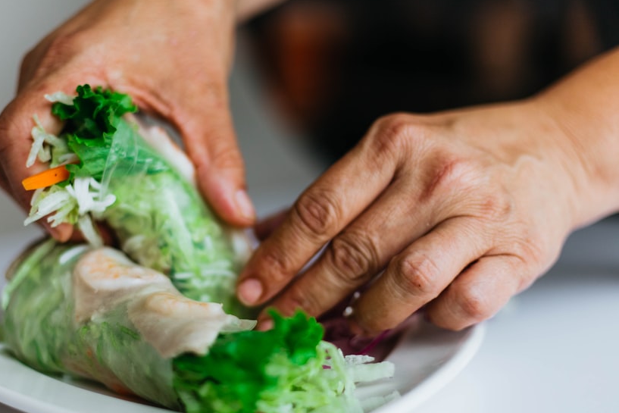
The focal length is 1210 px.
Operator: The orange carrot stick: how wide?
Robot: 0.3 in
Operator: how far is the green lettuce leaf at (270,377) from the orange carrot stick at (45,178) in real life
(1) 6.6 in
(2) 10.6 in
Robot: (1)
